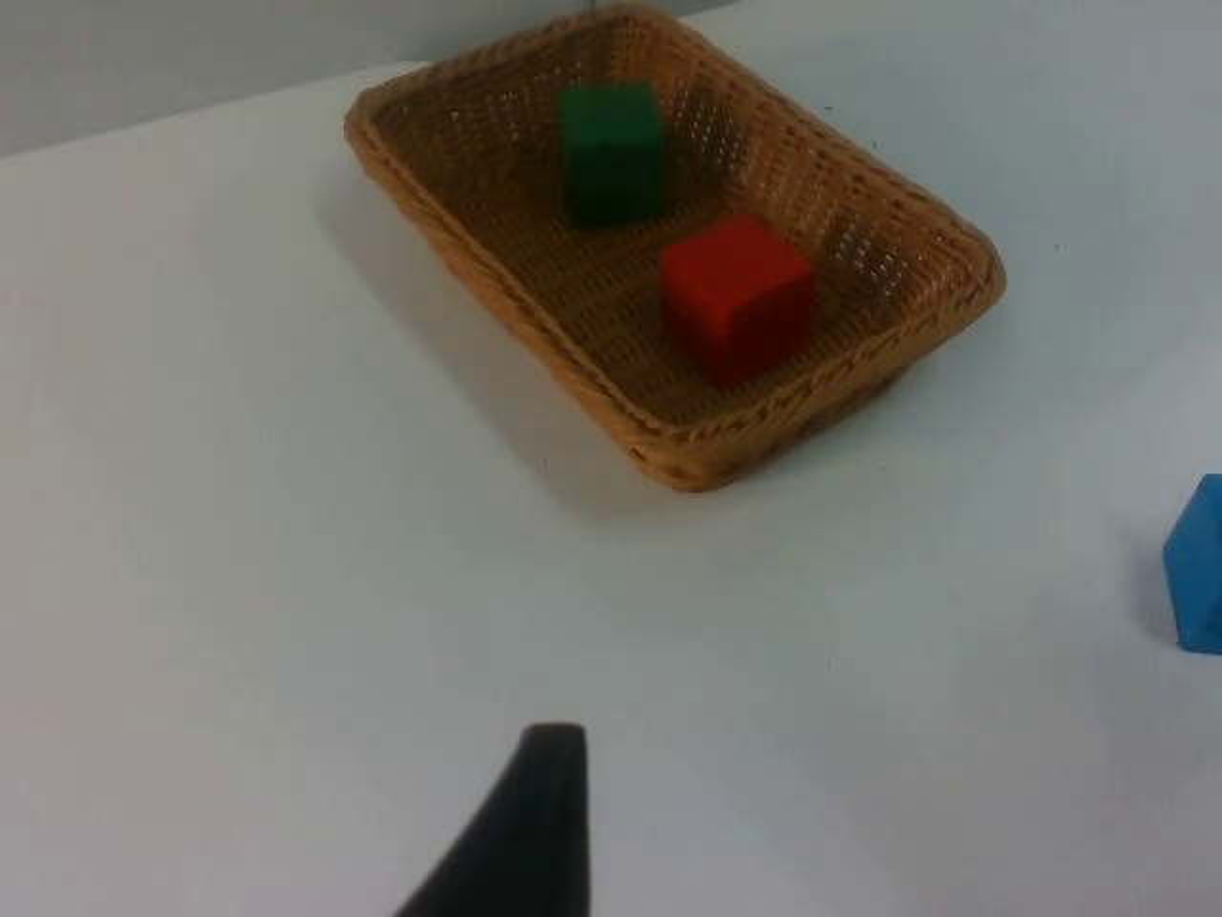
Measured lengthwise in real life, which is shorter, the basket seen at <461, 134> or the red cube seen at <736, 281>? red cube
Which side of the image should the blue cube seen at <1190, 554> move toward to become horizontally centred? left
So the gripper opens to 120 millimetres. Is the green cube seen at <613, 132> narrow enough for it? yes
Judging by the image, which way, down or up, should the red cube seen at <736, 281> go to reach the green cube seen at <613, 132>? up
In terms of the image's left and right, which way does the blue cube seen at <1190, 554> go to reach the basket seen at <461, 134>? left
